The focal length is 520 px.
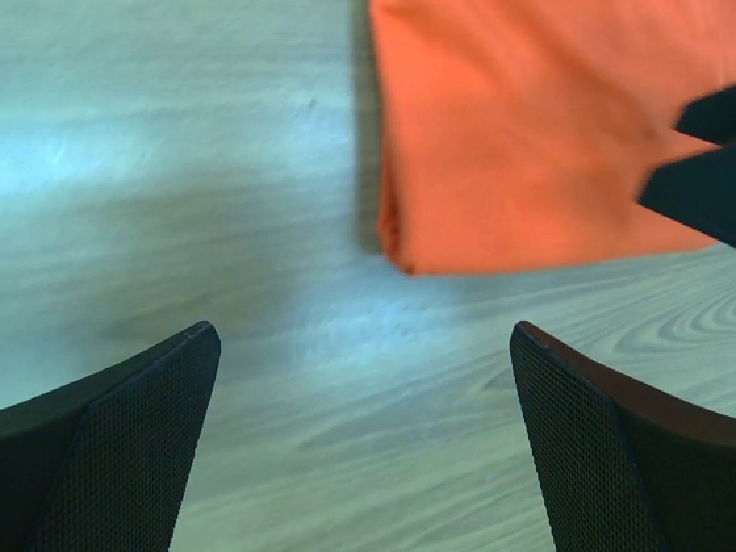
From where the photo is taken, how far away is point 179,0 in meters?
0.19

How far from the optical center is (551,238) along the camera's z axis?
0.23 metres

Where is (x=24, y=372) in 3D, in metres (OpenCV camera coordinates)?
(-0.124, 0.035, 0.188)

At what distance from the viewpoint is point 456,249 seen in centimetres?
21.1

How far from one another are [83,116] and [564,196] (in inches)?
7.82

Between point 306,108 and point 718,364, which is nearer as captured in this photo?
point 306,108

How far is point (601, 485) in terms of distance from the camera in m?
0.09

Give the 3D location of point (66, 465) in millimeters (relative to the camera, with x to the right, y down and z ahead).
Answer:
(-47, 30, 81)

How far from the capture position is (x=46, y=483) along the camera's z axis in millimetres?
77

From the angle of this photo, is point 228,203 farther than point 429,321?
No

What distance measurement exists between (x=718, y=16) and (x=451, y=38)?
167mm

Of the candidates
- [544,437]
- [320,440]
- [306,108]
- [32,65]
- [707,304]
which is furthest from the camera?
[707,304]

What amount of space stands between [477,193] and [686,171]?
8.6cm

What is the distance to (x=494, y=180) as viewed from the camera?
21.9cm

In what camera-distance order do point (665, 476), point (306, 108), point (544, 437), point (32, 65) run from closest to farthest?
point (665, 476) → point (544, 437) → point (32, 65) → point (306, 108)

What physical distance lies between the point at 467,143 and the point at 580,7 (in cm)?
8.7

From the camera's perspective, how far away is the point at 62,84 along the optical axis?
17.9 cm

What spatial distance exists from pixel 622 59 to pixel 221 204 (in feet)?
0.64

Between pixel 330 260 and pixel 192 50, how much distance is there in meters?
0.10

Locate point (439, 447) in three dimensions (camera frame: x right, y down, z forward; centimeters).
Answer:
(3.6, 8.7, 26.0)

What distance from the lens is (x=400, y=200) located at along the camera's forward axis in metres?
0.20

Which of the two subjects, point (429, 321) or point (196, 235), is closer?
point (196, 235)

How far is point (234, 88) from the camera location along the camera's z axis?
200 millimetres
